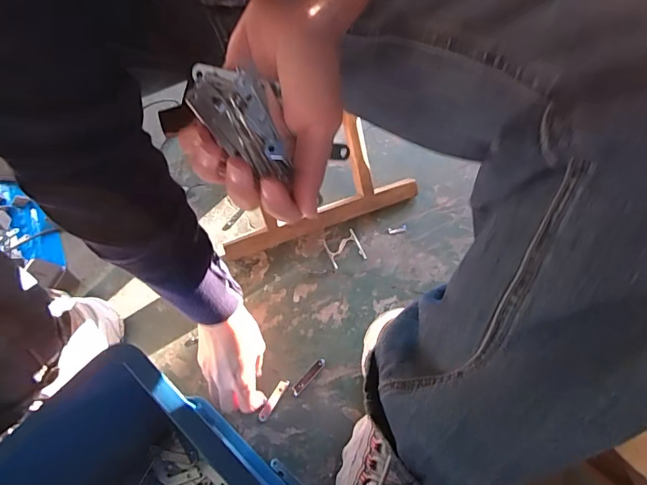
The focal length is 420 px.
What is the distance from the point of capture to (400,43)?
0.755 ft

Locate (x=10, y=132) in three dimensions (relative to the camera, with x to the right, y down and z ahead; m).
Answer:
(-0.161, -0.057, 0.209)

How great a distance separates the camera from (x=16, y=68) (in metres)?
0.203

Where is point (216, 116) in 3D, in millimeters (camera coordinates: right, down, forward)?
(-57, -67, 222)

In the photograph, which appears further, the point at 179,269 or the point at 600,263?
the point at 179,269

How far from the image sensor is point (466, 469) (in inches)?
10.92

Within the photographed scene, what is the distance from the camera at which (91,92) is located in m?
0.232

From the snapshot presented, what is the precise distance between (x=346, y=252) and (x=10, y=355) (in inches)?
15.84

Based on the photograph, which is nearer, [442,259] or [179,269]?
[179,269]

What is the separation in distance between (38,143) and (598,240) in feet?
0.902

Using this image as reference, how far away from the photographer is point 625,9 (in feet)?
0.461

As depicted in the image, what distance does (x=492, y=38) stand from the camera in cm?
18.5

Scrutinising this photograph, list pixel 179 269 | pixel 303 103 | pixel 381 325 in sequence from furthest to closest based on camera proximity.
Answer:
pixel 381 325
pixel 179 269
pixel 303 103

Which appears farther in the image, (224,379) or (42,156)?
(224,379)

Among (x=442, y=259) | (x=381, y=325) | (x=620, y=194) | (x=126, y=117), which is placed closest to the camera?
(x=620, y=194)

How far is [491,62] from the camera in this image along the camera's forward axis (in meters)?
0.187

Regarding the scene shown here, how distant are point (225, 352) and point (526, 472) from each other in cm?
26.7

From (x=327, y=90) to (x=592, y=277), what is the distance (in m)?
0.148

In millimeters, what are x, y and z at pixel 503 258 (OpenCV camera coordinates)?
(97, 9, 233)

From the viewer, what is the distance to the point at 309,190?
0.740 feet

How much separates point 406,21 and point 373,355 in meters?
0.277

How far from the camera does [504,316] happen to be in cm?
24.0

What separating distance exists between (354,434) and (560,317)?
1.066ft
